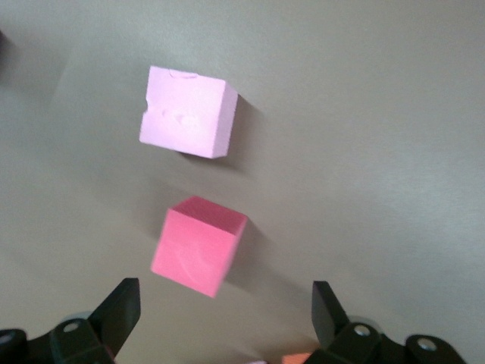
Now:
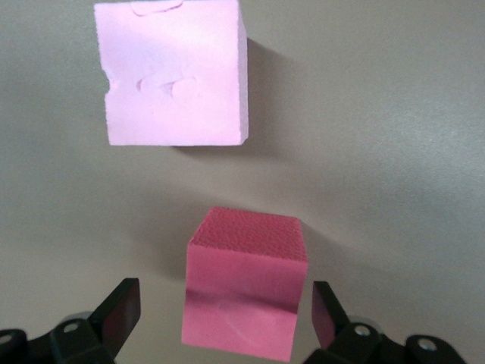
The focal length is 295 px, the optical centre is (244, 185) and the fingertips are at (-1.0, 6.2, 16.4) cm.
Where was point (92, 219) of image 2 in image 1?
[113, 186]
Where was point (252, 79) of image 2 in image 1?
[237, 121]
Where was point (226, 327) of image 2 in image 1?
[180, 267]
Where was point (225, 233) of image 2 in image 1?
[193, 210]
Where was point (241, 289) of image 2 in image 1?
[194, 244]
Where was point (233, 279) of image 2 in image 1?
[190, 237]
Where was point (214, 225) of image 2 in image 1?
[189, 204]
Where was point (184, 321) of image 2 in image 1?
[155, 257]
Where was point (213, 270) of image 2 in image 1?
[179, 228]
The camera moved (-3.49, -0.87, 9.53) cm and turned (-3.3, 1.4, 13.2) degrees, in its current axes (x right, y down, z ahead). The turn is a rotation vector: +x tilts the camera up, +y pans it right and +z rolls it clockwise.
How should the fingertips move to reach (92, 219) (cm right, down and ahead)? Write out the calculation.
In image 1: (113, 186)
Lens distortion: small
Without the rotation = (113, 186) rotated by (3.3, -1.4, -13.2) degrees = (106, 200)
Shift in y = 200 - 219 = -19 px
Pixels from centre = 200 - 185 = 15 px
Depth = (focal length * move down - pixels from centre * move ahead) / shift = (295 * (-0.87) - 15 * 9.53) / (-19) = (-256.65 - 142.95) / (-19) = -399.6 / (-19) = 21.0 cm
Right of the camera = (x - centre x) * depth / focal length = (92 - 244) * 21.0 / 295 = -10.8 cm
Down from the camera = (y - centre y) * depth / focal length = (219 - 185) * 21.0 / 295 = 2.4 cm
Offset = (right, down, depth) - fingertips = (-10.8, 2.4, 21.0) - (-1.0, 6.2, 16.4) = (-9.8, -3.8, 4.6) cm
If I closed now, would that point be between the fingertips? no
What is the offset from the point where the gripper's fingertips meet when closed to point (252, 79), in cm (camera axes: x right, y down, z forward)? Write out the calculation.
In image 1: (237, 121)
Lens distortion: small
Without the rotation = (237, 121) rotated by (3.3, -1.4, -13.2) degrees = (213, 107)
Shift in x = 213 - 252 = -39 px
Pixels from centre = 213 - 244 = -31 px
Depth = (focal length * move right - pixels from centre * move ahead) / shift = (295 * (-3.49) - (-31) * 9.53) / (-39) = (-1029.55 - (-295.43)) / (-39) = -734.12 / (-39) = 18.8 cm
Right of the camera = (x - centre x) * depth / focal length = (252 - 244) * 18.8 / 295 = 0.5 cm
Down from the camera = (y - centre y) * depth / focal length = (79 - 185) * 18.8 / 295 = -6.8 cm
Offset = (right, down, depth) - fingertips = (0.5, -6.8, 18.8) - (-1.0, 6.2, 16.4) = (1.5, -13.0, 2.4) cm
If I closed now, would that point be between the fingertips? no
